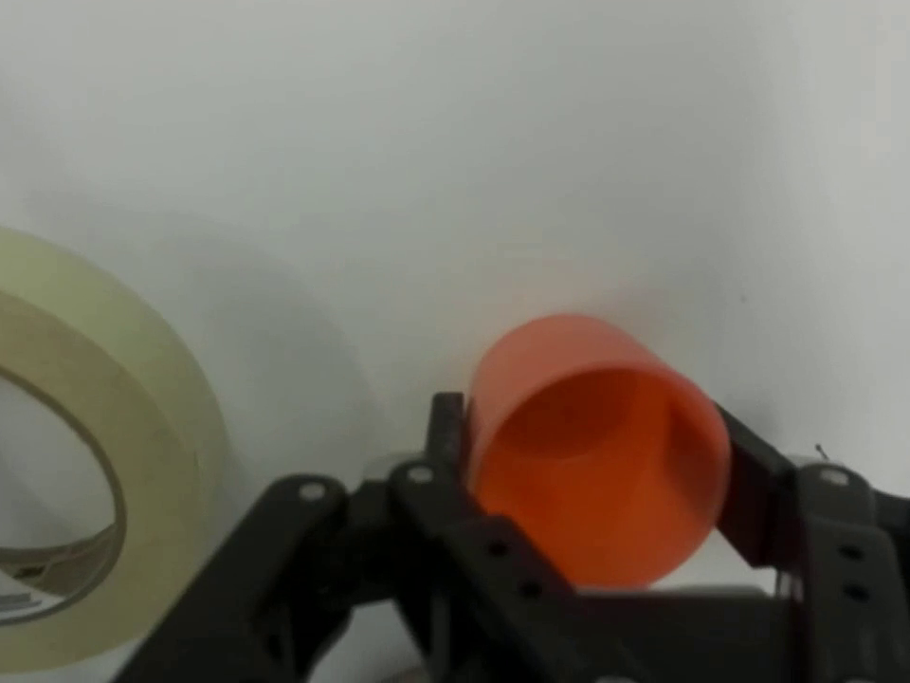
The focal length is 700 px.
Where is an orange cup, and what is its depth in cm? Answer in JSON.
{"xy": [598, 463], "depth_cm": 17.8}
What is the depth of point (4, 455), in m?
0.181
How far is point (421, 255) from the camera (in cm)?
16.4
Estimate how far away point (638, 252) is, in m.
0.167
